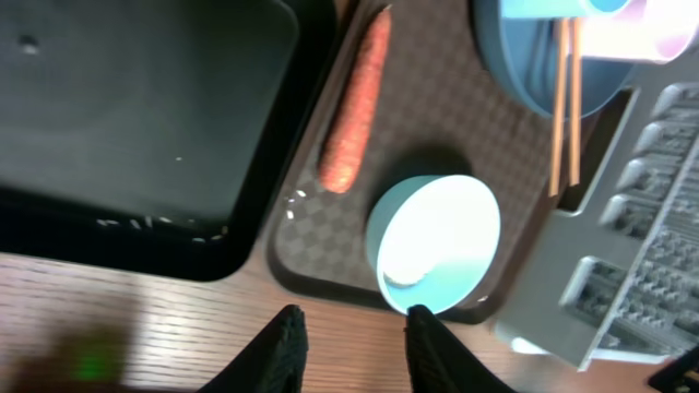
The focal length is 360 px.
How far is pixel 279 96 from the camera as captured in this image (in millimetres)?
236

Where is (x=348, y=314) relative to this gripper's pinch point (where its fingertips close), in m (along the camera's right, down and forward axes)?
(-0.002, 0.073, 0.226)

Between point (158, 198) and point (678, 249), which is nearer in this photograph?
point (158, 198)

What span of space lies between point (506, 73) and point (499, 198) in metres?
0.142

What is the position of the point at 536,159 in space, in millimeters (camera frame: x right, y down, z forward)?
(196, -40, 376)

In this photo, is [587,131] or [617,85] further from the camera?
[587,131]

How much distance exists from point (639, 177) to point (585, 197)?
1.96 inches

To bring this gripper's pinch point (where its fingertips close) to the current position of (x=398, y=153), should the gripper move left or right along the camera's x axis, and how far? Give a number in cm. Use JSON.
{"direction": "right", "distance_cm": 3.9}

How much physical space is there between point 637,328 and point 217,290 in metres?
0.638

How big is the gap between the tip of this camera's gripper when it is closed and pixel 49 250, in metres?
0.175

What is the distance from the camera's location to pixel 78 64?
18.6 centimetres

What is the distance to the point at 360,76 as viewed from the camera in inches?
9.40

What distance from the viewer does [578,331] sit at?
35.4 centimetres

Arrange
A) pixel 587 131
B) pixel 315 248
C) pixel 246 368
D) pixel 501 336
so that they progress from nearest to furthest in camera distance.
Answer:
pixel 246 368
pixel 315 248
pixel 587 131
pixel 501 336

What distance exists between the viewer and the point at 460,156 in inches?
12.81

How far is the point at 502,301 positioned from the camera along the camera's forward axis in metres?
0.404

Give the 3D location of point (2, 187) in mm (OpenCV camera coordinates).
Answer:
(-185, -5, 186)

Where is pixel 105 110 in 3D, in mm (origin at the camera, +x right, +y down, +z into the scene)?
(-138, -48, 196)

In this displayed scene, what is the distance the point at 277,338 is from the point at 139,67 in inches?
7.61

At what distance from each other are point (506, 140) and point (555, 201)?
11.2 centimetres

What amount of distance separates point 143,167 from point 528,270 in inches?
15.60

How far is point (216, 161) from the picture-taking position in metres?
0.230

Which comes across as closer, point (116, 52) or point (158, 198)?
point (116, 52)

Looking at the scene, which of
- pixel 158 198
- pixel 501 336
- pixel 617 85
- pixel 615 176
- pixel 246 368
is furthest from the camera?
pixel 501 336

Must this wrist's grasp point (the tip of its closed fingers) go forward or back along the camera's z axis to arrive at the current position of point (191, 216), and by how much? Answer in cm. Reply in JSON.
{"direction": "forward", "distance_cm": 13.7}

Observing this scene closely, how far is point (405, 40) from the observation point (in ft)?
0.878

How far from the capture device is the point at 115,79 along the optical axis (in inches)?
7.65
